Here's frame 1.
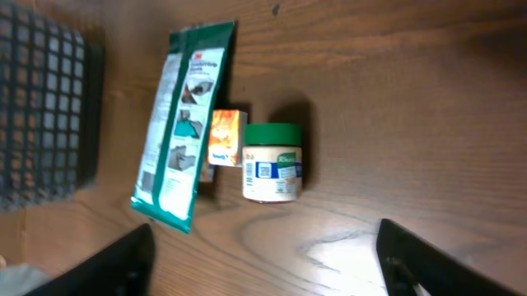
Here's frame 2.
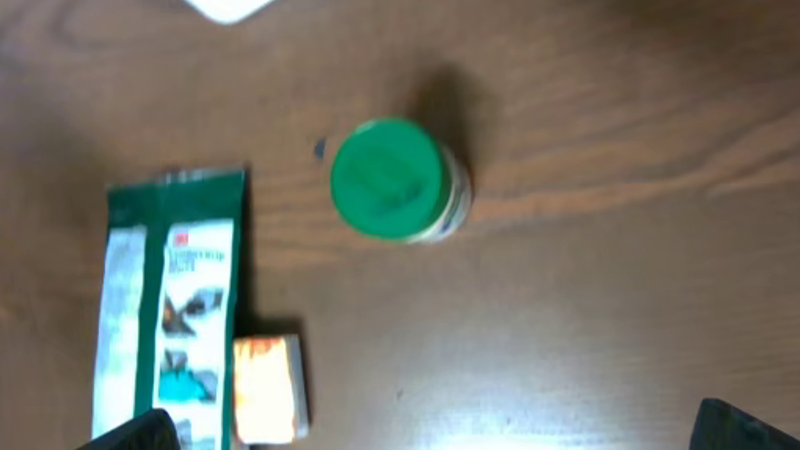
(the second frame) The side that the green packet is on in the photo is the left.
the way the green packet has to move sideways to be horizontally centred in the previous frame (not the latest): right.
